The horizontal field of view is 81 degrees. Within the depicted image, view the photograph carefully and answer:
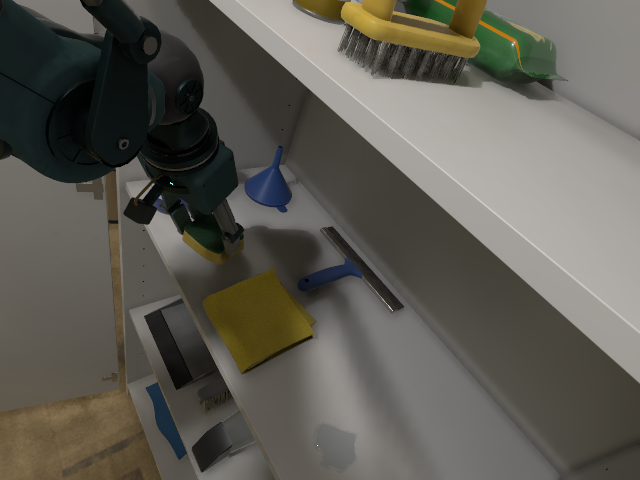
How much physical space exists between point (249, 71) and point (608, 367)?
0.789 meters

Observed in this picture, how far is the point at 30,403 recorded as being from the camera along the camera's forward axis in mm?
1205

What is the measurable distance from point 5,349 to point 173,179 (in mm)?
924

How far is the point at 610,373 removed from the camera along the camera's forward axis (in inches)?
20.49

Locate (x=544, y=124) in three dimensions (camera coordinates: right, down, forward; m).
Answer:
(0.212, -0.109, 0.353)

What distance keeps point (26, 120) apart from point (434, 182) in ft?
0.822

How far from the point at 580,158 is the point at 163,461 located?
1.395 m

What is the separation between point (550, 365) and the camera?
58.2cm

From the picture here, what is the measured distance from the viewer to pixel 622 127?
45.4cm

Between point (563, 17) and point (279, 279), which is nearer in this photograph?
point (563, 17)

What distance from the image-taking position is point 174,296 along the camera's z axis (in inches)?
44.75

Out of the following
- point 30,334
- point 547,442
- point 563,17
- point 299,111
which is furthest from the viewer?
point 30,334

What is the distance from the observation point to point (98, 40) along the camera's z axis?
0.933ft

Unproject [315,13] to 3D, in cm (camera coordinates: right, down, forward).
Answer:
(-0.4, -22.1, 36.6)

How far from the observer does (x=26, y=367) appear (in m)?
1.070

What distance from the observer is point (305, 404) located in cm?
55.6

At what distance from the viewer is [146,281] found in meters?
1.021

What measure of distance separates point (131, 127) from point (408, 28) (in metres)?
0.217

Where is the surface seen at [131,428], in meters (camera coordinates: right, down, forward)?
(-0.671, 0.671, 1.333)

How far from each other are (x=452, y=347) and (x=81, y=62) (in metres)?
0.704

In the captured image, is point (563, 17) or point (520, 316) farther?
point (520, 316)

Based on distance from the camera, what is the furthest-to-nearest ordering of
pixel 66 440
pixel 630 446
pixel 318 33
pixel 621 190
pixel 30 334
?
pixel 66 440 → pixel 30 334 → pixel 630 446 → pixel 318 33 → pixel 621 190

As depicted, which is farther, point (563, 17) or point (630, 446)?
point (630, 446)
